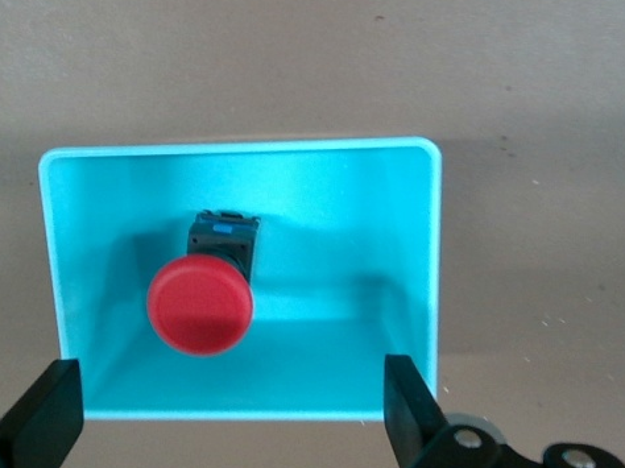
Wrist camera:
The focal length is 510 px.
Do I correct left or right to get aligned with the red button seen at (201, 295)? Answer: It's left for the red button seen at (201, 295).
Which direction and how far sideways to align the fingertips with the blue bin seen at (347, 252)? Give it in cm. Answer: From here, 5.0 centimeters to the right.
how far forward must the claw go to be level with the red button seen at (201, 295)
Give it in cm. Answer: That'd be 2.1 centimeters.
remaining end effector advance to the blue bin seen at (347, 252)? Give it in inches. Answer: Roughly 3.7 inches ahead of the tips.
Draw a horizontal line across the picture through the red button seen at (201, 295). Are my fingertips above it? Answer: No.
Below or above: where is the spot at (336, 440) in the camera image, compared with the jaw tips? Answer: In the camera image, the spot at (336, 440) is below the jaw tips.
